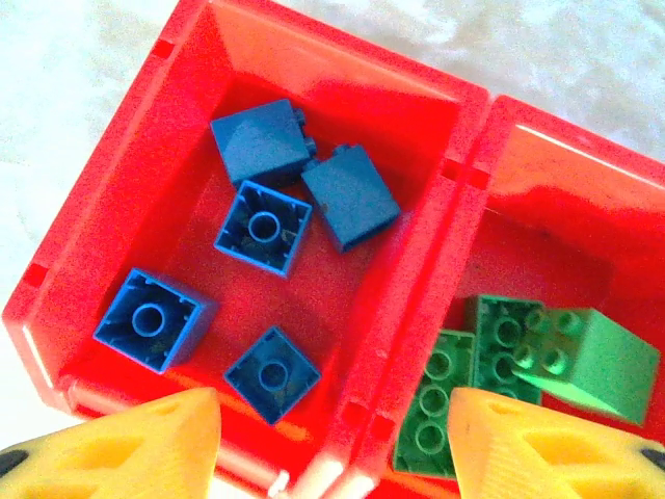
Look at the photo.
To get the small green brick near (497, 317) over to the small blue studded plastic brick near (273, 374), would it have to go right or left in the image? Return JSON.
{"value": "left"}

I need the green lego near (576, 353) at the small blue studded plastic brick near (273, 374). Do I move it left or right in the picture? Return JSON.
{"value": "left"}

